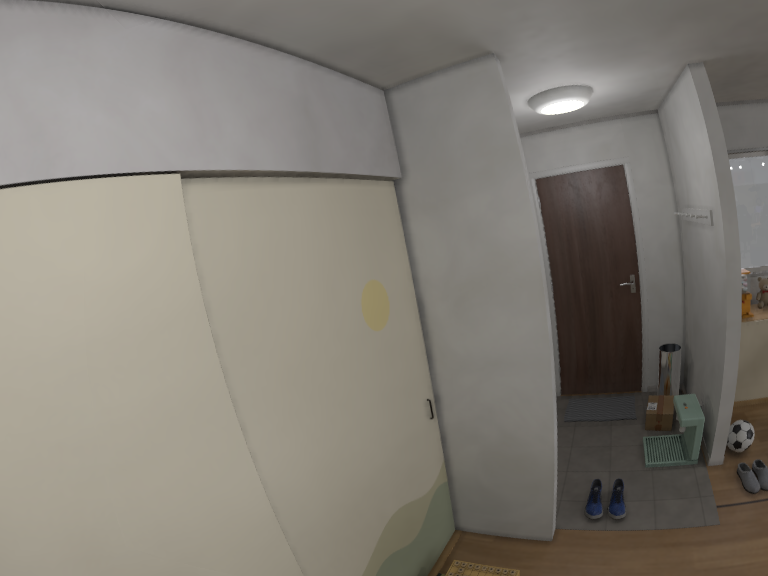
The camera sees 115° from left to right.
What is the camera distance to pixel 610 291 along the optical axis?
9.339ft

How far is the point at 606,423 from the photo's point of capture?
2558 millimetres

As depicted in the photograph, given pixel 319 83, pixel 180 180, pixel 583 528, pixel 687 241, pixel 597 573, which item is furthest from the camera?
pixel 687 241

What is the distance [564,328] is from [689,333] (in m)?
1.137

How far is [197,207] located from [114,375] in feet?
1.443

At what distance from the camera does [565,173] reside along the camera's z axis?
2.842 meters

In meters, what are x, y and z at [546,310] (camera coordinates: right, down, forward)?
(0.661, 0.091, 1.458)

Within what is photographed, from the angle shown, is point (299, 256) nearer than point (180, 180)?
No

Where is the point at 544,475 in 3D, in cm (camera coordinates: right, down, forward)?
(77.6, 90.6, 158.4)

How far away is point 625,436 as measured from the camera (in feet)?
7.568

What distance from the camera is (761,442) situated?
1.537 metres

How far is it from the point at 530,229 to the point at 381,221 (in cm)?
60.1

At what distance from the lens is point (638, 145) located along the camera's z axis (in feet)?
8.052

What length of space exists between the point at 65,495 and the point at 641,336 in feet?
11.905

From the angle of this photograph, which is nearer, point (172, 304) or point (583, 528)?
point (172, 304)

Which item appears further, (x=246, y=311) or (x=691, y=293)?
(x=691, y=293)

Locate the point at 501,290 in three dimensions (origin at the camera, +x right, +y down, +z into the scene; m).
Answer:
(0.487, 0.010, 1.534)

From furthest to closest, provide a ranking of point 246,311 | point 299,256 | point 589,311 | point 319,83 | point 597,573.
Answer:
point 589,311 > point 597,573 > point 319,83 > point 299,256 > point 246,311

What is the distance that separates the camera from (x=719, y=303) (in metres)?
1.621

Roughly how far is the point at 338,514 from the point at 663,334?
2973mm

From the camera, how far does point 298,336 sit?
1.089 m

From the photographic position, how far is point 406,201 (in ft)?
5.475

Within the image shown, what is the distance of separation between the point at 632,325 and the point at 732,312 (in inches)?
52.77
